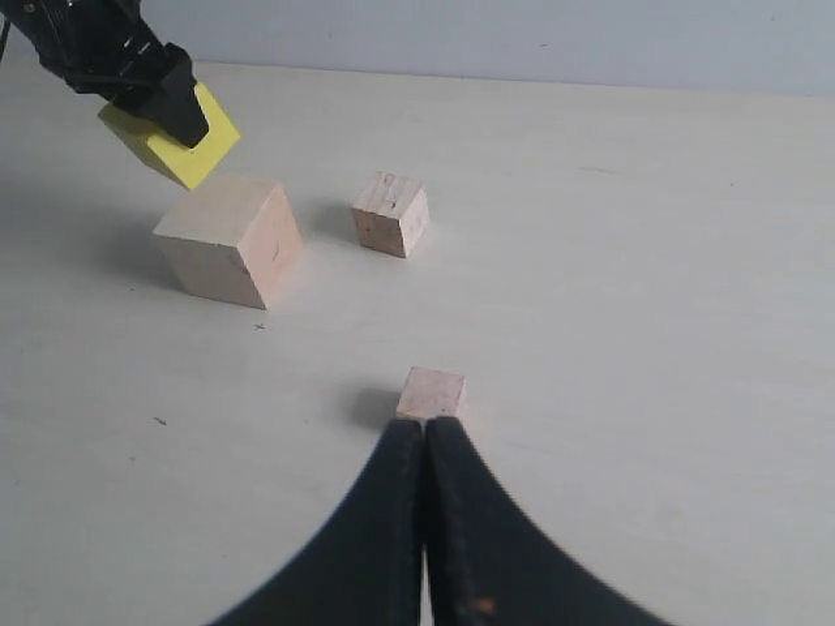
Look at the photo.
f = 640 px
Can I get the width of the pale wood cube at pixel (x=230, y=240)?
120 mm

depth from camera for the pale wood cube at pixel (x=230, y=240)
499 mm

